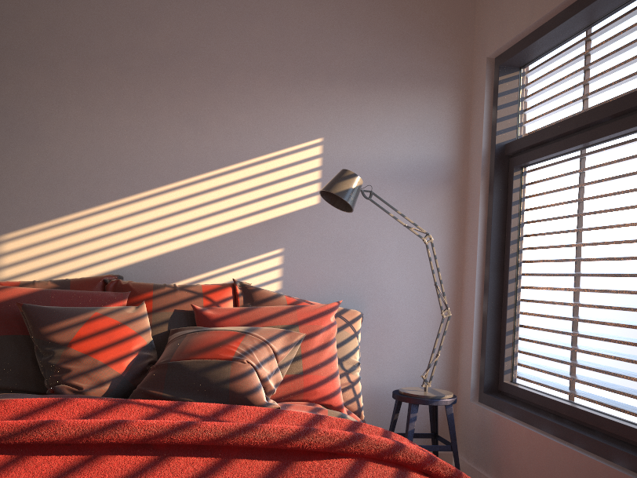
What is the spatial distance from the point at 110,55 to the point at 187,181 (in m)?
0.80

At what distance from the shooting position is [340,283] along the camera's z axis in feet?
13.1

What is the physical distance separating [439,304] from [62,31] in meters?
2.51

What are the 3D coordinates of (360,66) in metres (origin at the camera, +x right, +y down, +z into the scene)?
(0.24, -0.99, 4.07)

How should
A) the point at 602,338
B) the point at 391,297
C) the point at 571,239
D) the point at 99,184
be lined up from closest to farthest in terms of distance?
the point at 602,338
the point at 571,239
the point at 99,184
the point at 391,297

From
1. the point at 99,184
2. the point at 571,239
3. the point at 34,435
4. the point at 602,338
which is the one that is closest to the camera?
the point at 34,435

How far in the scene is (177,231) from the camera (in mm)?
3837

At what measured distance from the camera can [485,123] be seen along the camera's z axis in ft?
13.1

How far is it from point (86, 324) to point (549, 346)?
86.8 inches

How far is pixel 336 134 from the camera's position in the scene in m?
4.03

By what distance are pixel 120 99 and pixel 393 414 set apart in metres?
2.27

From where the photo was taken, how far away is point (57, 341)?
2.90 meters

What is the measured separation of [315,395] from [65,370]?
1078mm

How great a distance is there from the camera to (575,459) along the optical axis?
2.83m

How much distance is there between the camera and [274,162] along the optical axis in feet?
13.0

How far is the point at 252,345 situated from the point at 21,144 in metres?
1.80

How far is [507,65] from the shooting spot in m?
3.95

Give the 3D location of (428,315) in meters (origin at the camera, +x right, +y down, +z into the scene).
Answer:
(0.64, 0.45, 4.08)

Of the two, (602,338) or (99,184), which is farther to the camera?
(99,184)

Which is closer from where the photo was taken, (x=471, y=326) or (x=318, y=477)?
(x=318, y=477)

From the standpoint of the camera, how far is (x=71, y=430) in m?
1.79

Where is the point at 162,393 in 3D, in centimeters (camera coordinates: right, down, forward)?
(-63, 63, 277)

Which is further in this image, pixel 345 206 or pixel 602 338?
pixel 345 206
